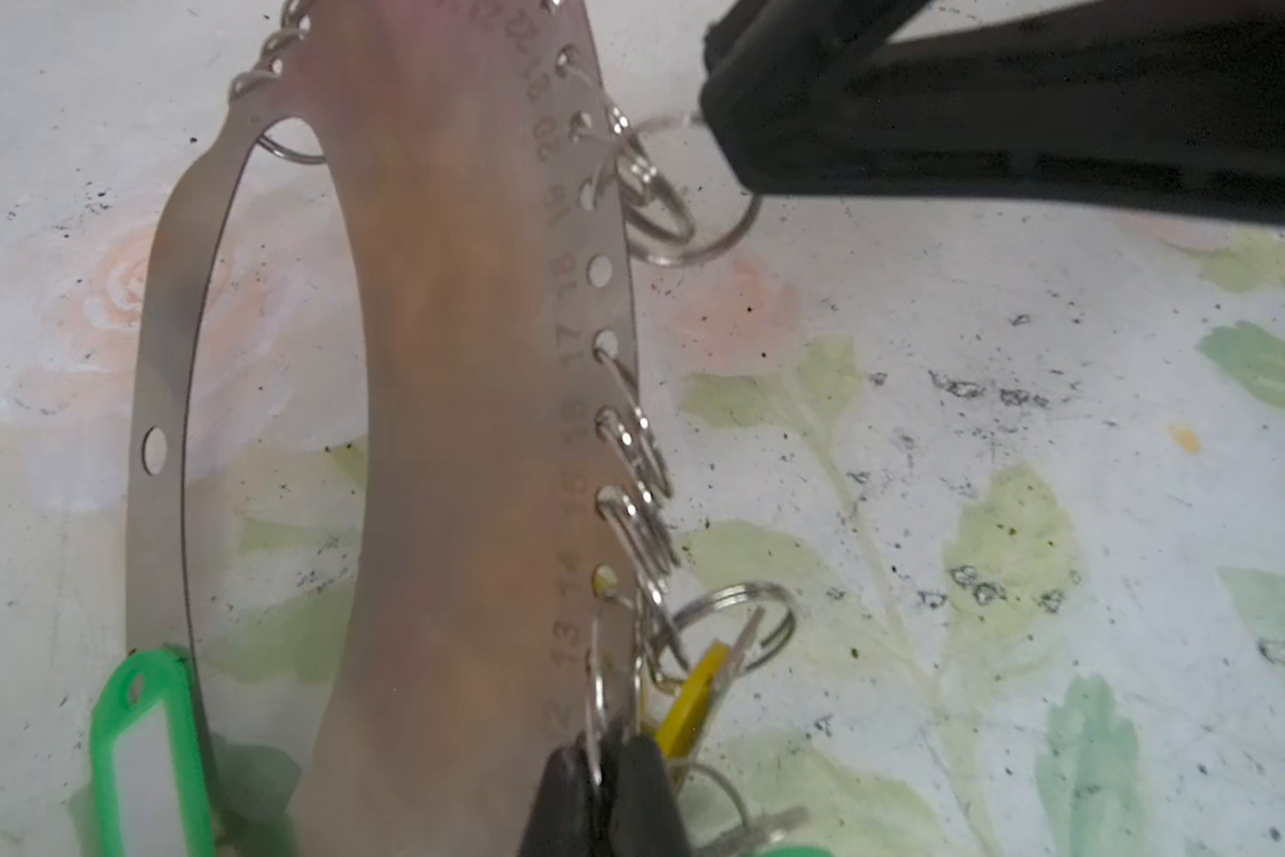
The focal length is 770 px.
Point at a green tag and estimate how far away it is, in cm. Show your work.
Pixel: (146, 757)
Endpoints: (96, 813), (209, 804)
Size in pixels = sqrt((209 - 96)**2 + (813 - 804)**2) = 113 px
True size ~ 1.9 cm
Distance from the camera = focal length * true size / size in pixels = 770 * 1.9 / 113 = 12.9 cm
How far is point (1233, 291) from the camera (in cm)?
23.7
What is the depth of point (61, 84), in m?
0.246
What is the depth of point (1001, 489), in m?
0.194
